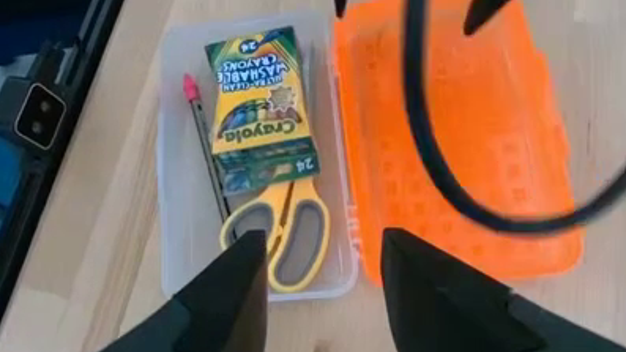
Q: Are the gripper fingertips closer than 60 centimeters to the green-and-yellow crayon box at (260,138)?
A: yes
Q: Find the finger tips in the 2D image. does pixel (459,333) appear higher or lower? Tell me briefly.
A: In the 2D image, pixel (459,333) appears lower than the finger tips.
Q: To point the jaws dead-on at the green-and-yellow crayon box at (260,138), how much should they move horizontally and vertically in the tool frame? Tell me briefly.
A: You'd move 2.4 centimeters left and 5.2 centimeters down.
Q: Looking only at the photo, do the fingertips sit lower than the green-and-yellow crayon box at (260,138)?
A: Yes.
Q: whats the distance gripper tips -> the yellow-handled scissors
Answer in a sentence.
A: Right now, the yellow-handled scissors are 26.6 centimeters from the gripper tips.
